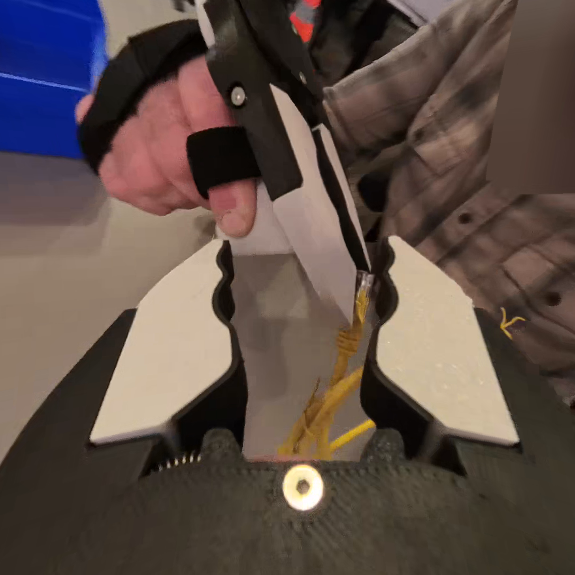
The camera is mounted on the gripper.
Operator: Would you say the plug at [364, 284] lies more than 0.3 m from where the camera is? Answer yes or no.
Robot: no
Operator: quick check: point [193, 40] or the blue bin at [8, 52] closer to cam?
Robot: Point [193, 40] is nearer.
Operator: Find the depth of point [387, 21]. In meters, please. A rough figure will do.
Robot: 0.62 m, roughly.
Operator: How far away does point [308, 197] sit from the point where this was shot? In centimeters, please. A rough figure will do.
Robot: About 12 cm from the camera.
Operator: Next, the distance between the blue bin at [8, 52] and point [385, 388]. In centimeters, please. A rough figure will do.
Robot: My estimate is 57 cm.
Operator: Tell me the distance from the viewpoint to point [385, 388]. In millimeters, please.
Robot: It's 69 mm away.
